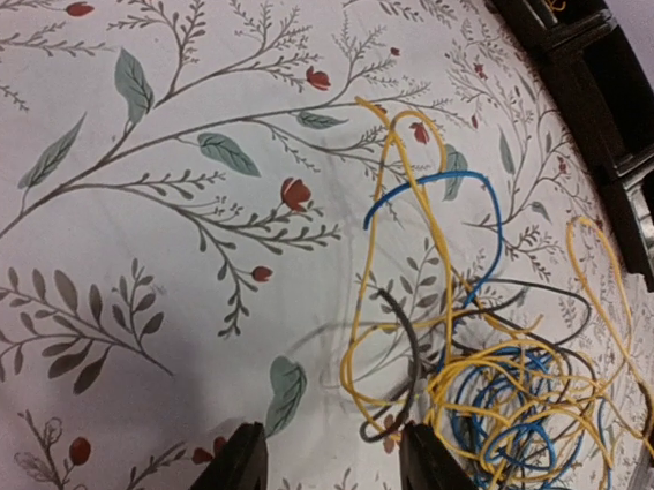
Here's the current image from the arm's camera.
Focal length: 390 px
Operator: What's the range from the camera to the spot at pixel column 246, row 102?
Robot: 13.0 cm.
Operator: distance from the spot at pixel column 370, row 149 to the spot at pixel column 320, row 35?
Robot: 5.7 cm.
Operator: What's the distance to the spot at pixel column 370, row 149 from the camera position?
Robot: 15.6 cm.
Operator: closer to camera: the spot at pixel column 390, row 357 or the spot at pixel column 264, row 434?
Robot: The spot at pixel column 264, row 434.
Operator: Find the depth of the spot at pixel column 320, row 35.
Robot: 15.6 cm.
